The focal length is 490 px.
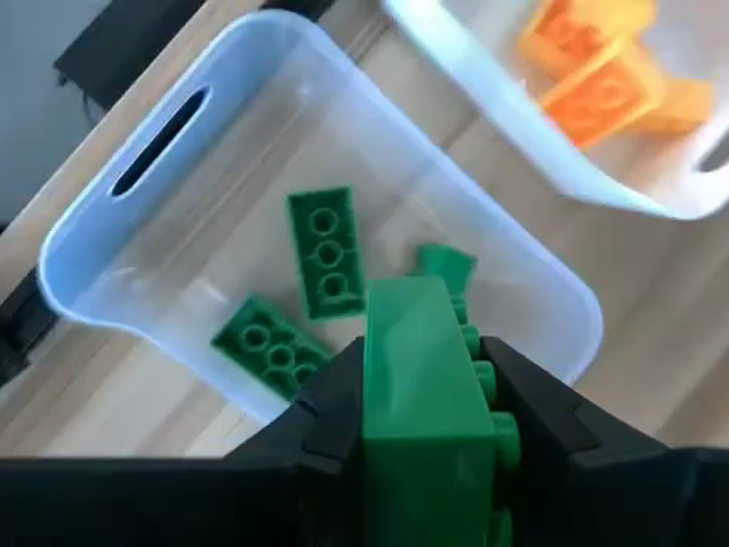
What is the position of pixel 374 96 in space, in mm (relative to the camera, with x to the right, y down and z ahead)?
(4, -67, 187)

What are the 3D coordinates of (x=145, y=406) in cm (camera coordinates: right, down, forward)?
(-11.8, 7.1, 26.7)

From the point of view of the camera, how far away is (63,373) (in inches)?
10.21

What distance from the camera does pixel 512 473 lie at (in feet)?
0.244

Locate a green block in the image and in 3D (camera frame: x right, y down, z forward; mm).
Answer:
(416, 357), at (9, 15, 87)

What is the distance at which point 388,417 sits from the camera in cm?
7.1

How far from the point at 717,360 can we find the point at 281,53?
32.0 cm

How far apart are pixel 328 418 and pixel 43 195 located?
245 millimetres

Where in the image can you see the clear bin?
[93, 266]

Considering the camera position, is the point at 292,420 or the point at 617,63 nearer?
the point at 292,420

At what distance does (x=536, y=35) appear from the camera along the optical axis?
243 mm

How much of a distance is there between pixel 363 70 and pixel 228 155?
83 millimetres

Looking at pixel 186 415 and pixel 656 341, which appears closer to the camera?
pixel 186 415

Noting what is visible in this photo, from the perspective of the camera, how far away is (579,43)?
0.778ft

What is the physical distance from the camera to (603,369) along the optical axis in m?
0.299

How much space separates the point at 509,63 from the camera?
0.265 m

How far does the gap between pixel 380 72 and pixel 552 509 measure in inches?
9.42

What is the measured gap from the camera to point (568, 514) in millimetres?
62

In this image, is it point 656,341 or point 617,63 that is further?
point 656,341
